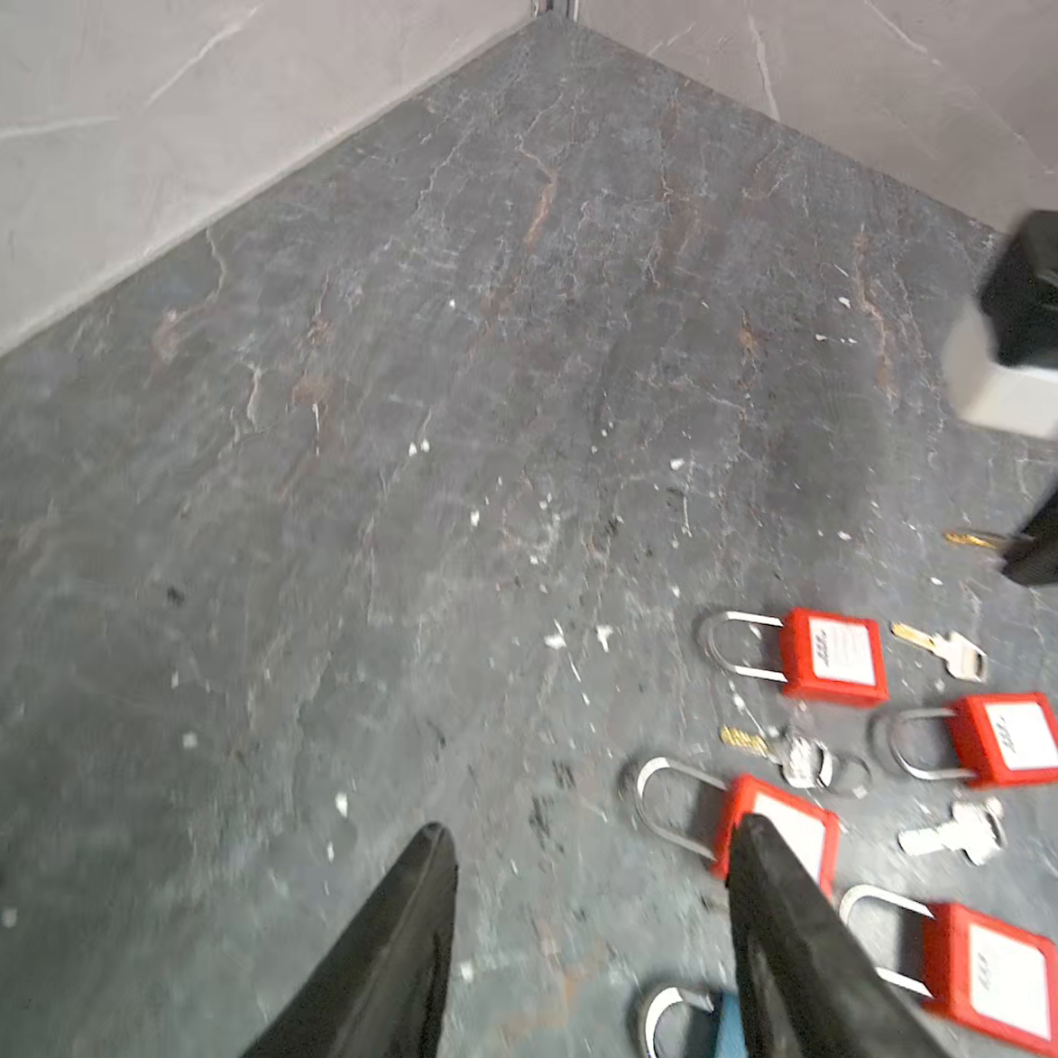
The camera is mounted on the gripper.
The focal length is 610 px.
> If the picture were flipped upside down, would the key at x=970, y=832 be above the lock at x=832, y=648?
yes
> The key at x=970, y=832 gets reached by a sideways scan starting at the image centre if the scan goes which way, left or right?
right
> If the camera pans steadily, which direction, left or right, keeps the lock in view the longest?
right
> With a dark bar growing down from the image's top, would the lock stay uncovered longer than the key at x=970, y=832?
no
